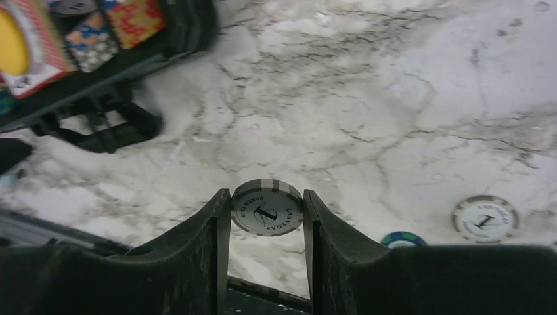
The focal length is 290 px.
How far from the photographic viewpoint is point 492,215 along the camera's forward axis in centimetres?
20.1

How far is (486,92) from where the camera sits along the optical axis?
0.579ft

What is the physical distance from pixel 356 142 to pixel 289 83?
0.230 feet

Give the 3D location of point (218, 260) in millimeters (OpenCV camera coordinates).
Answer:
(-22, 36, 100)

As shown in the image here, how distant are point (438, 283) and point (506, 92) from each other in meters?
0.194

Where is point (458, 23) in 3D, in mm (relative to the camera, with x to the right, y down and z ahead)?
(107, -81, 168)

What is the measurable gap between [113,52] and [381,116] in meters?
0.202

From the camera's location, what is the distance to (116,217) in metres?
0.394

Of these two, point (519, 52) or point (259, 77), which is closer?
point (519, 52)

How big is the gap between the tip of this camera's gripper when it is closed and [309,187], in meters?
0.109

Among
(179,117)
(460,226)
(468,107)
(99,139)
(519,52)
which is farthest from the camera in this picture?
(99,139)

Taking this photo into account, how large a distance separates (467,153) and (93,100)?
29.8 centimetres

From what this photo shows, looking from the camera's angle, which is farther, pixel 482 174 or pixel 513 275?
pixel 482 174

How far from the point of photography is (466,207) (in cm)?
20.7

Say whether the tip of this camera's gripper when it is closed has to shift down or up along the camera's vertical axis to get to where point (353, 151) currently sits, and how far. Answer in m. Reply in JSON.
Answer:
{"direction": "up", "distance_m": 0.025}

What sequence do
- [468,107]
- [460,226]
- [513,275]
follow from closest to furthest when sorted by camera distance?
[513,275], [468,107], [460,226]

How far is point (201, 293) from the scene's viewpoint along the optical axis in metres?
0.080

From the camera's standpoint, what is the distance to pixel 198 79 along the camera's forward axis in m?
0.253

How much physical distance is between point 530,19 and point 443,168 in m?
0.099

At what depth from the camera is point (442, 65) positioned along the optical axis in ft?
0.590

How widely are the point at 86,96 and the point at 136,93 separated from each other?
48 millimetres

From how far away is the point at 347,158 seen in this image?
0.752 ft

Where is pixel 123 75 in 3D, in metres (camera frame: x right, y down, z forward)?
(-0.118, -0.063, 0.213)

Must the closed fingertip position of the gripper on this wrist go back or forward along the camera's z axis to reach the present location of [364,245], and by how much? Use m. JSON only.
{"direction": "back", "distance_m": 0.073}

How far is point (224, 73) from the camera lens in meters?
0.241

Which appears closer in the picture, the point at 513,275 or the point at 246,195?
the point at 513,275

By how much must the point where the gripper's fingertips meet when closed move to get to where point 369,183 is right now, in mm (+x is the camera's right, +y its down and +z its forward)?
(77, 1, 81)
